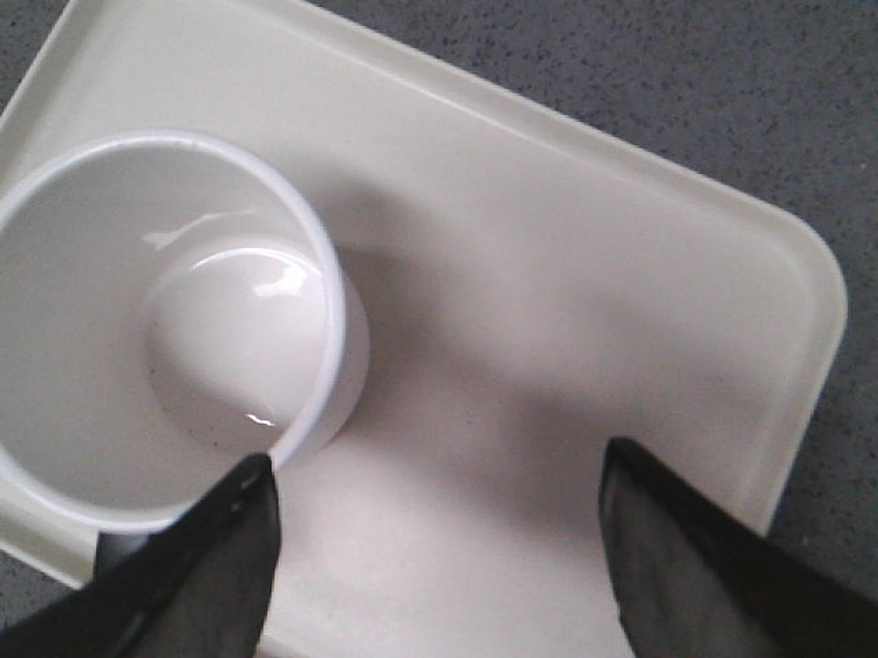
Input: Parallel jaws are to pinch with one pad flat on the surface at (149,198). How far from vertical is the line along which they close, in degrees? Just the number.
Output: 85
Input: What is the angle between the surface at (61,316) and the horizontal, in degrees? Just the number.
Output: 84
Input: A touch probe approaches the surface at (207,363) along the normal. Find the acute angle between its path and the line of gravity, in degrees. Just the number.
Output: 4
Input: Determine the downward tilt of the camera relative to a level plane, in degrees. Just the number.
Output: 84
